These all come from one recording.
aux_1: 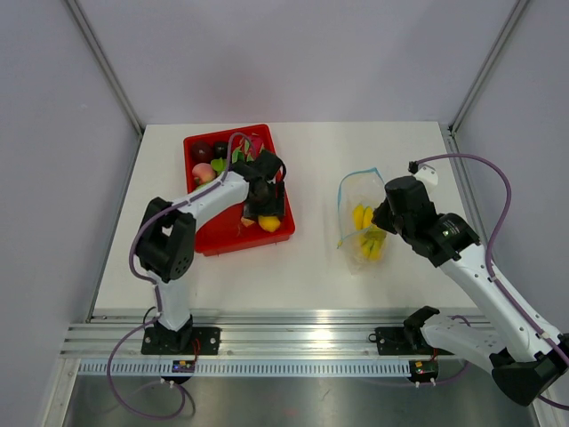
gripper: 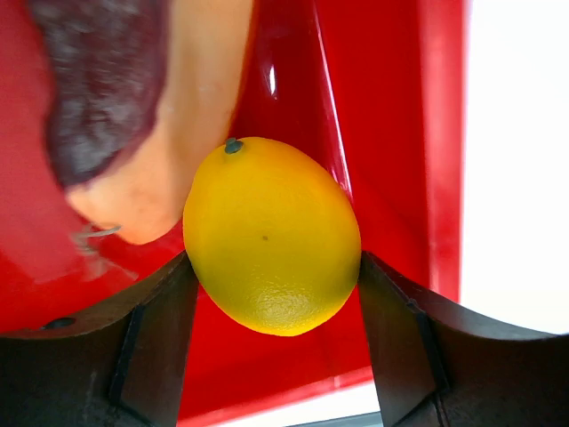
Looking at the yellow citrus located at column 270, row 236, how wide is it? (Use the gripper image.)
75 mm.
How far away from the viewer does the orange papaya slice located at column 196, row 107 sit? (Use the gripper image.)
135 mm.
